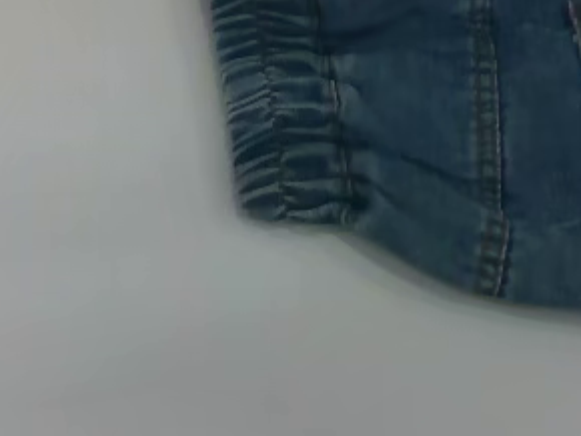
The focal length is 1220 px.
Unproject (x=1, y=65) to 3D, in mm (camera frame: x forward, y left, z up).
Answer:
(493, 115, 61)

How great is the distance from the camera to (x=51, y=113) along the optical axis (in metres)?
0.48

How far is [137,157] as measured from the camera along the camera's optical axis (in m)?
0.47

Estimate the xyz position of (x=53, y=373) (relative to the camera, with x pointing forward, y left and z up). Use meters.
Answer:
(0.419, 0.081, -0.053)

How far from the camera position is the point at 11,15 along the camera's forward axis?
0.51 meters

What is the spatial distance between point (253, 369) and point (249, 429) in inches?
0.90

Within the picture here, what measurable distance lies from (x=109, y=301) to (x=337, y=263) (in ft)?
0.27

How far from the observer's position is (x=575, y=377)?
422 millimetres

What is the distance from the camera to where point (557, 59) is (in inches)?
19.02

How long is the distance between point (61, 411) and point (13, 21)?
17.7 centimetres

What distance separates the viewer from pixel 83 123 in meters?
0.48

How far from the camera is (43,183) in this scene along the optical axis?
1.518ft

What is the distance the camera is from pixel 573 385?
0.42 meters

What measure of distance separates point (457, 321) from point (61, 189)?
0.15 metres
